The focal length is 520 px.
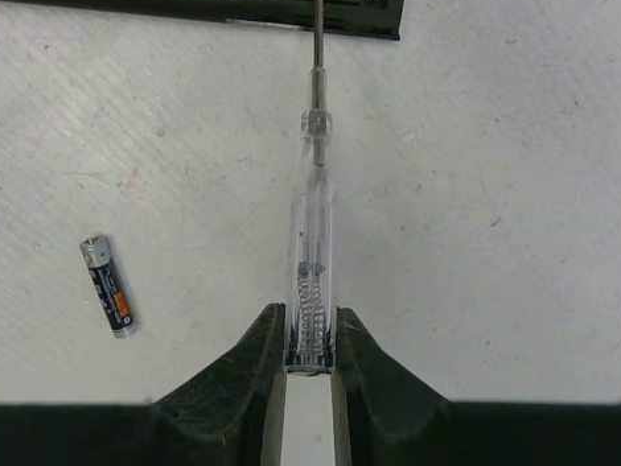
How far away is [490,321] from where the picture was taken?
236mm

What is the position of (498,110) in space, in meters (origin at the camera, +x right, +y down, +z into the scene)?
(0.074, -0.048, 0.204)

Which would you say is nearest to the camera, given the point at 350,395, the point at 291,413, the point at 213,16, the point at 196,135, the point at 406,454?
the point at 406,454

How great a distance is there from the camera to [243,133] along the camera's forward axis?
0.200 metres

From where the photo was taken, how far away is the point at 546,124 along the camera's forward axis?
20.8 centimetres

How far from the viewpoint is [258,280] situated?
8.66 inches

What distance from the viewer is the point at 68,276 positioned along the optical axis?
0.213 m

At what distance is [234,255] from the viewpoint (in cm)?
21.6

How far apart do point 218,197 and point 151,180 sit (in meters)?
0.026

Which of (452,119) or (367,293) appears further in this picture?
(367,293)

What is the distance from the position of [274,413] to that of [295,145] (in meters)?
0.129

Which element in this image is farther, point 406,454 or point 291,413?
point 291,413

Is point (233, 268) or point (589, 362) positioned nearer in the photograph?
point (233, 268)

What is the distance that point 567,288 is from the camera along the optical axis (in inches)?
9.18

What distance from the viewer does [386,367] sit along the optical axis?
9.6 cm

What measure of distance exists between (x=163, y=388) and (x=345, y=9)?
0.175 meters

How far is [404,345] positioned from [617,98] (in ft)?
0.444

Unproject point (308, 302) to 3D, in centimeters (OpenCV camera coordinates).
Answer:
(0.0, 1.7, 12.8)

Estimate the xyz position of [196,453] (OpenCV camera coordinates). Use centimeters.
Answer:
(-1.0, 1.9, 4.4)

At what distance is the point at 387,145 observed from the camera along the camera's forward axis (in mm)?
206

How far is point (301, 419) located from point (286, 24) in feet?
0.568

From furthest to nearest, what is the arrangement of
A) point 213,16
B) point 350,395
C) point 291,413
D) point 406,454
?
point 291,413, point 213,16, point 350,395, point 406,454

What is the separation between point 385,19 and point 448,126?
0.048 m
